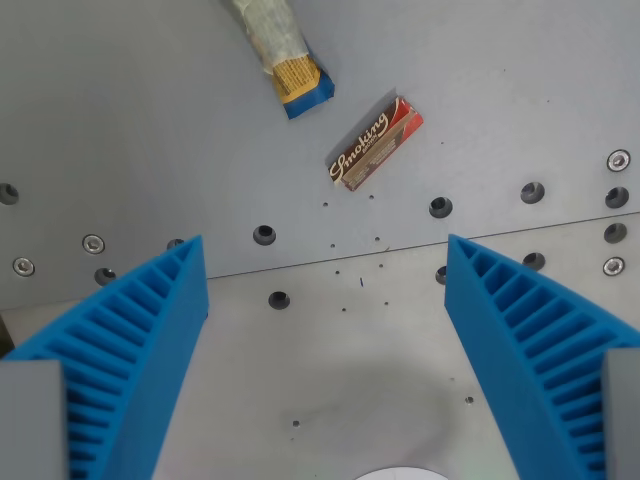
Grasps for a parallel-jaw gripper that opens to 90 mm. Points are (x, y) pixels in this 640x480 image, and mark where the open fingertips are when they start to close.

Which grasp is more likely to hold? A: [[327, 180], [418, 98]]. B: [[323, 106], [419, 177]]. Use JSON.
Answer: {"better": "A", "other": "slips"}

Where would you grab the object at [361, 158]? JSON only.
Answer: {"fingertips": [[333, 187], [419, 98]]}

